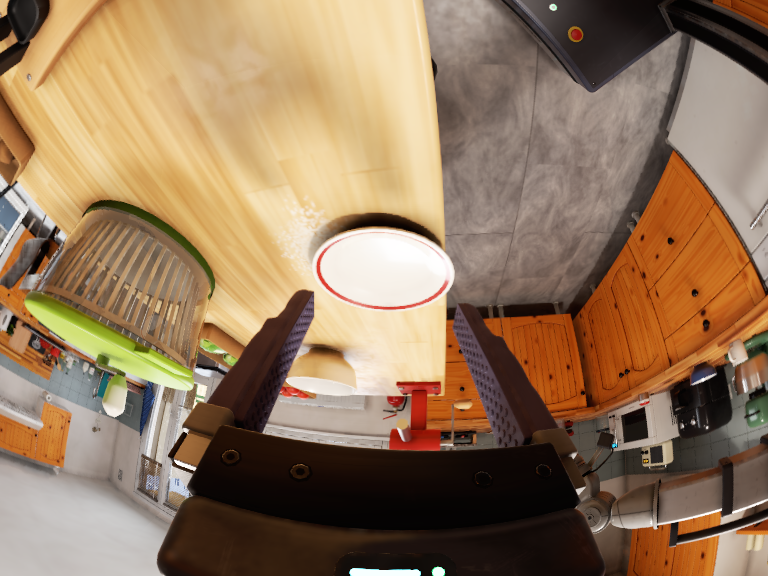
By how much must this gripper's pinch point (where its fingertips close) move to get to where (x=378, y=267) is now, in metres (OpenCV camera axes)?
(-0.006, -0.034, 0.134)

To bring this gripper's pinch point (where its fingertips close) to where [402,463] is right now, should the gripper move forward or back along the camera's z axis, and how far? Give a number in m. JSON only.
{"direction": "back", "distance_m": 0.114}

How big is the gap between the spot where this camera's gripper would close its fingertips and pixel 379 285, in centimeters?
16.3

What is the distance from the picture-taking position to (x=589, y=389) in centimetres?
160.5

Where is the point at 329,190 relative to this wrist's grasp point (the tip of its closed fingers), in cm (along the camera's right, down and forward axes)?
(-4.4, -9.0, 5.7)

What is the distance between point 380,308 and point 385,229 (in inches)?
5.31

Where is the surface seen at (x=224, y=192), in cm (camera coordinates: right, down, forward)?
(-14.1, -8.4, 22.6)

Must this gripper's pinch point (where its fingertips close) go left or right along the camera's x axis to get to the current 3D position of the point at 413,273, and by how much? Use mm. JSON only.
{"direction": "right", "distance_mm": 30}

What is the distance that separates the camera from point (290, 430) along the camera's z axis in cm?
235.4

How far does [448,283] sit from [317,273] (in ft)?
0.43

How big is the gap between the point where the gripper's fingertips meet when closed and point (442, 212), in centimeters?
11.6

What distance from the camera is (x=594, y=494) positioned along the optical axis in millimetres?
287

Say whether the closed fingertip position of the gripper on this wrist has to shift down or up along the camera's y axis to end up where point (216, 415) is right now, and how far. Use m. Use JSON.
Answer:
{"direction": "down", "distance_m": 0.022}

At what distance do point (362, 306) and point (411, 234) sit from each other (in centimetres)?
13.6

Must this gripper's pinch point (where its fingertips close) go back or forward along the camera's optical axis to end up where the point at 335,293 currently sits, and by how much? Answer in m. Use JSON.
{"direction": "forward", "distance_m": 0.158}

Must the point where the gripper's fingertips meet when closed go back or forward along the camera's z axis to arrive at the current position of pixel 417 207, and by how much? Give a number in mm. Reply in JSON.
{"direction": "forward", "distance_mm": 67}

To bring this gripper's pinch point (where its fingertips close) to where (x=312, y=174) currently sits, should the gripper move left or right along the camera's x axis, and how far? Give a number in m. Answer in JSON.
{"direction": "left", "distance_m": 0.056}

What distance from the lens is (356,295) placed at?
33.6 centimetres

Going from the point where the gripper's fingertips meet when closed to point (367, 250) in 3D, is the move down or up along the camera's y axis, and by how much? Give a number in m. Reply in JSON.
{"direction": "up", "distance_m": 0.048}

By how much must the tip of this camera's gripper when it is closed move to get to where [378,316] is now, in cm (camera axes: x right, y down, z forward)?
(-0.8, 2.7, 23.9)
